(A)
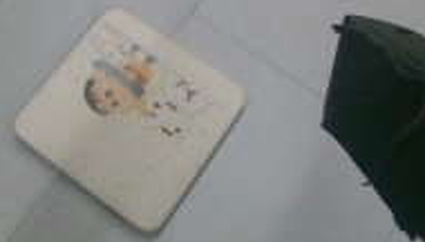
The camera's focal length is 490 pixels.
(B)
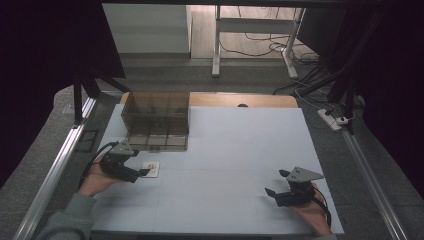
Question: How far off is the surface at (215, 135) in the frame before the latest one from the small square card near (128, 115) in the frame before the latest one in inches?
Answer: 1.1 inches

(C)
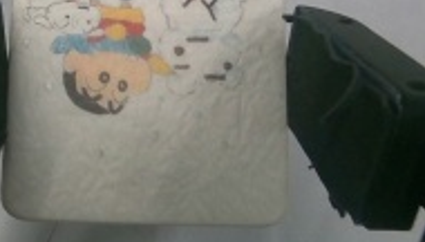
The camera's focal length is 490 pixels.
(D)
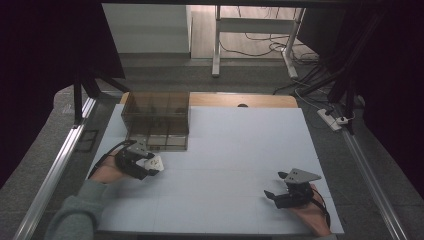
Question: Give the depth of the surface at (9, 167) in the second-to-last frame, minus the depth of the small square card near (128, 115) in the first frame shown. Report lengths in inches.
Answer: -2.2 inches

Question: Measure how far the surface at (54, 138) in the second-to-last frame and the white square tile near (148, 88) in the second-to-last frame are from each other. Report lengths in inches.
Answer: 0.9 inches

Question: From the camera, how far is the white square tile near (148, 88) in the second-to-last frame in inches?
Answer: 4.1 inches

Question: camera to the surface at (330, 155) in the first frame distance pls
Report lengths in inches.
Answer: 6.7 inches

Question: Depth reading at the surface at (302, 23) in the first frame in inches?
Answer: 7.2 inches

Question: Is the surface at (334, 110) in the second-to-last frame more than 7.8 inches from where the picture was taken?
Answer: nope

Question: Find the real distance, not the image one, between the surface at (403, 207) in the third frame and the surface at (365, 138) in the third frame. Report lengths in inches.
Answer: 0.5 inches

